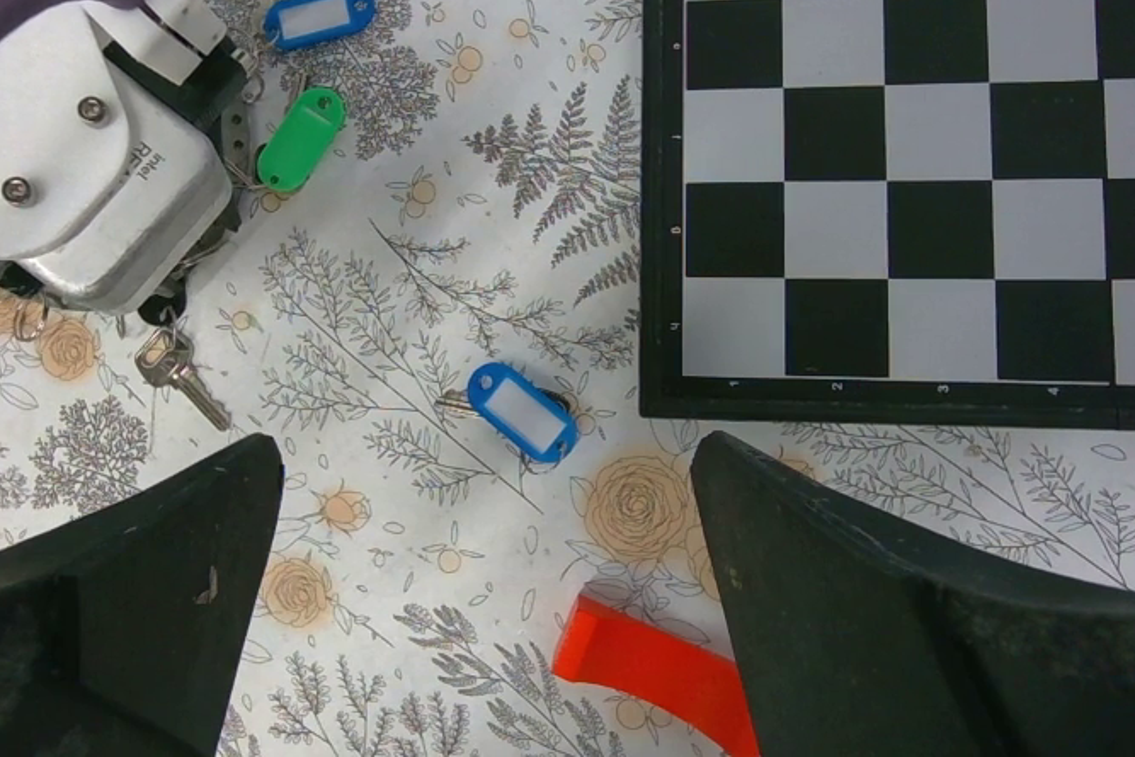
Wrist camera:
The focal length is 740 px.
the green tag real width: 24 millimeters
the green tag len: 50 millimeters
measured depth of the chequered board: 258 millimeters
